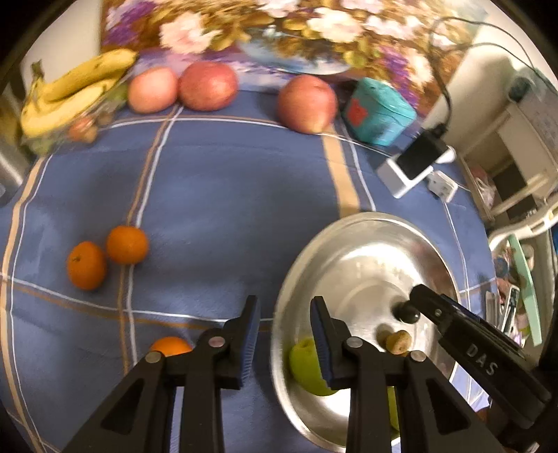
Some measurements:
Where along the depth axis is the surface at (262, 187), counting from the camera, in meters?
0.201 meters.
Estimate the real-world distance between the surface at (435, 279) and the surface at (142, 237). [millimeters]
302 millimeters.
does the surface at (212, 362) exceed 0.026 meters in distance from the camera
Yes.
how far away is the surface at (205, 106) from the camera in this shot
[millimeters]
210 millimeters.
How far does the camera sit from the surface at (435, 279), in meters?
0.208 meters.
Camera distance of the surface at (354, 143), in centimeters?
26.9 centimeters.
